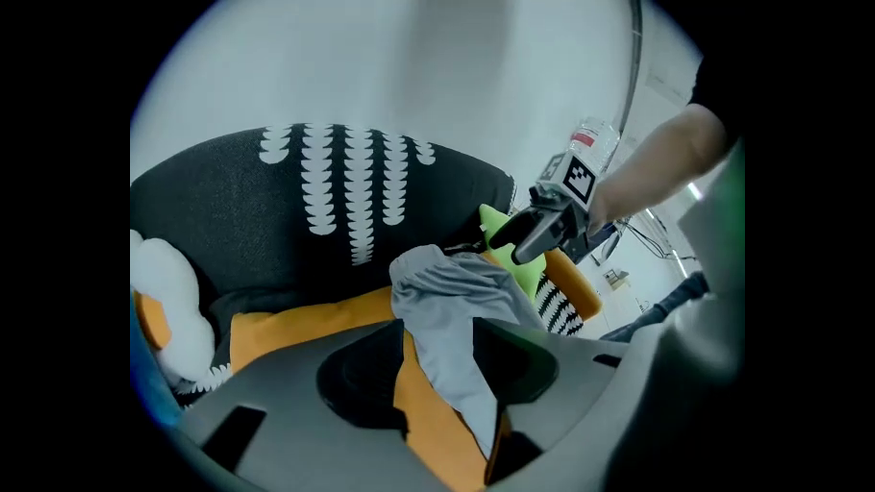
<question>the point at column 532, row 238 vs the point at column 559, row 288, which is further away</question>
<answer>The point at column 559, row 288.</answer>
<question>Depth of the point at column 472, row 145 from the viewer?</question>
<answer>0.398 m.</answer>
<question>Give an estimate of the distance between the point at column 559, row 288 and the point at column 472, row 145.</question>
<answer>0.643 m.</answer>
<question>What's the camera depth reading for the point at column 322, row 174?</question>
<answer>0.177 m.</answer>
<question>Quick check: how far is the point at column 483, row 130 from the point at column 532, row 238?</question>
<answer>0.400 m.</answer>
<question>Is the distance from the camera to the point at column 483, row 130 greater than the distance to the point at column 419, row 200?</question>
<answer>Yes.</answer>
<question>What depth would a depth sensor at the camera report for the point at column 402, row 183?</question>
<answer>0.265 m.</answer>
